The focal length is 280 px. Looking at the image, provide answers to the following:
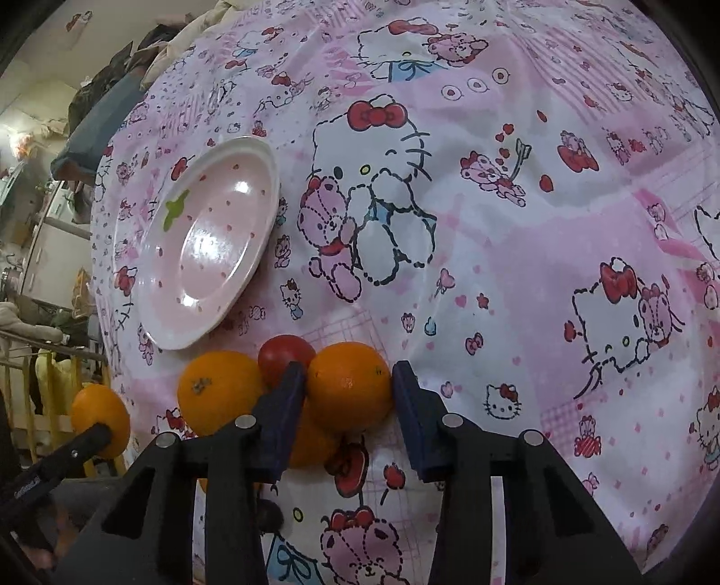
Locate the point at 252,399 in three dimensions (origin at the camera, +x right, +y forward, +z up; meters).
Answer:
(-0.053, 0.140, -0.055)

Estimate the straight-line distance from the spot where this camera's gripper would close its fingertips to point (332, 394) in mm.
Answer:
23

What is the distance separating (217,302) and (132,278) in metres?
0.167

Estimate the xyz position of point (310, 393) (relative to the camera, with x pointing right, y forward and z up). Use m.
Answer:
(-0.017, 0.113, -0.040)

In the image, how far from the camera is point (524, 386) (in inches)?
3.90

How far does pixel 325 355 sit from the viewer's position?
0.389 feet

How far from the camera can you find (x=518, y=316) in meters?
0.106

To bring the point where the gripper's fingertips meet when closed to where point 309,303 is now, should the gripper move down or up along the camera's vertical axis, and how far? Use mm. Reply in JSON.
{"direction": "up", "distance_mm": 35}

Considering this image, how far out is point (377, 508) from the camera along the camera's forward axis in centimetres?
10.6

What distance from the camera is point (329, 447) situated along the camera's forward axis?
12.5cm

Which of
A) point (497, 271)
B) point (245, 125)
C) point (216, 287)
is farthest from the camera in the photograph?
point (245, 125)

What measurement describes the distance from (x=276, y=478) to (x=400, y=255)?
0.380ft

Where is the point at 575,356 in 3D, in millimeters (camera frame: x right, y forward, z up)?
(99, 90, -25)

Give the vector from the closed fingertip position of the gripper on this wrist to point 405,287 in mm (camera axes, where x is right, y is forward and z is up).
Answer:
(27, 8, 43)

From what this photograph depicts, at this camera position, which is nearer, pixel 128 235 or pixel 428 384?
pixel 428 384

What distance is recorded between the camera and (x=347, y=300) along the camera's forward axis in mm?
151

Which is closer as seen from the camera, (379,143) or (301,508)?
(301,508)

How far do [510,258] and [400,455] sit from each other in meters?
0.106

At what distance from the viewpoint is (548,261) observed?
0.104 meters

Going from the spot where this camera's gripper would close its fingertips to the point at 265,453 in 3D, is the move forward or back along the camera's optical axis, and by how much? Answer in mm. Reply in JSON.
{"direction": "back", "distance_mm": 63}

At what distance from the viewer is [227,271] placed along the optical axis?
208mm

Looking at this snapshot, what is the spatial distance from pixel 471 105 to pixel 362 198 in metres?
0.104

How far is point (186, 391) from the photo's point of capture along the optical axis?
13.5 cm

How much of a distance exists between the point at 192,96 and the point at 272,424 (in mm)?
549

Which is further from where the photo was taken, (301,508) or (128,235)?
(128,235)

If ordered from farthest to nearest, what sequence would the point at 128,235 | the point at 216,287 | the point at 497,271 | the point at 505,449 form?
the point at 128,235, the point at 216,287, the point at 497,271, the point at 505,449

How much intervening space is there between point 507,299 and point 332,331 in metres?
0.093
